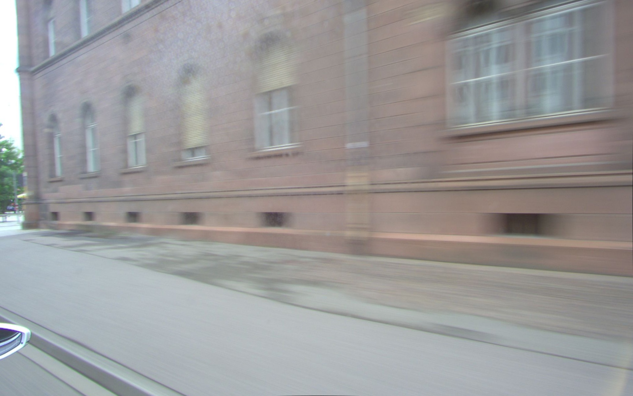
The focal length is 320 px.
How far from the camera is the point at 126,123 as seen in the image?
1177cm

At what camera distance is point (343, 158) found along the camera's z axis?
698cm

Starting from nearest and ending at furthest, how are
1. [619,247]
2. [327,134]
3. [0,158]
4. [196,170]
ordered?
[619,247] < [327,134] < [196,170] < [0,158]

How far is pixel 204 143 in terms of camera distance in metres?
9.72

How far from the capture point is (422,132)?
6.07 m

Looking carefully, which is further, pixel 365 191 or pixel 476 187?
pixel 365 191

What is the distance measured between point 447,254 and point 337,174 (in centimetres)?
273

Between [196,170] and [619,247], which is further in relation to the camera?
[196,170]

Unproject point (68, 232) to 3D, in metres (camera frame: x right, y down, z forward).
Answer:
(-9.59, 1.06, 12.50)

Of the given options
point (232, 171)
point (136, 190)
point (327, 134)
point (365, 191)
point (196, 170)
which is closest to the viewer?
point (365, 191)

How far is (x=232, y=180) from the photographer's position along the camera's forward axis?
8791mm

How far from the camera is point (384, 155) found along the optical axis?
21.3 ft

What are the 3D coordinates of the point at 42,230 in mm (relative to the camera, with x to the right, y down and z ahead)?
(-11724, 1097, 13835)

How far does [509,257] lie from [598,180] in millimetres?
1617

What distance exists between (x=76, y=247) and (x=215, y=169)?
4007 millimetres

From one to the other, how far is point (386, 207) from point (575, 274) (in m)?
3.07

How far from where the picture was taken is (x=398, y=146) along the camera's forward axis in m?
6.33

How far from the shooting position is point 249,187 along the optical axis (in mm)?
8463

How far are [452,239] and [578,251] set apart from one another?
1.74 meters

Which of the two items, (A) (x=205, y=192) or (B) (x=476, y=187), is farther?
(A) (x=205, y=192)

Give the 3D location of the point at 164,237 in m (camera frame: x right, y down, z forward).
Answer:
(-4.77, 1.01, 10.14)

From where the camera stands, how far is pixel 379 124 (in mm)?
6518

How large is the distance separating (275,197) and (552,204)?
5.44 meters
